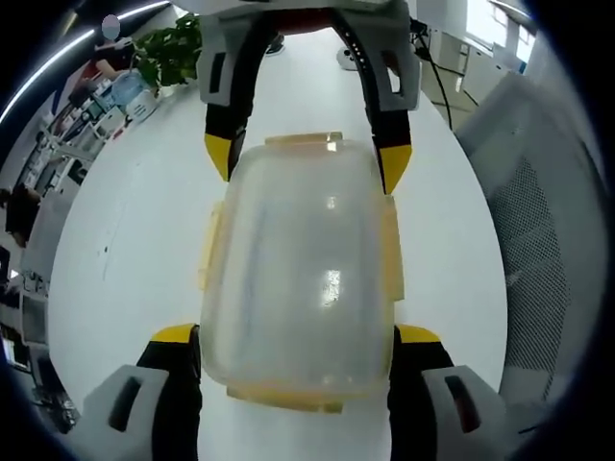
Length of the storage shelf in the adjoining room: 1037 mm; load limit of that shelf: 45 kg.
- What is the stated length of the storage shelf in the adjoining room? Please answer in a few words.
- 1037 mm
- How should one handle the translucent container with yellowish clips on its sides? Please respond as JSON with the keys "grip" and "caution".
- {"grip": "Hold it gently by two opposite sides and keep it level.", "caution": "Avoid squeezing it hard or pulling on the side clips."}
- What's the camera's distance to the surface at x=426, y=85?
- 159.4 cm.
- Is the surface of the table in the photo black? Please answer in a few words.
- No, it is not.
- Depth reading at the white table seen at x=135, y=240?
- 23.1 cm.
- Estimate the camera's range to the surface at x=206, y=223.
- 21.7 cm.
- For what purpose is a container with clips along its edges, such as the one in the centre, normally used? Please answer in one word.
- Storage
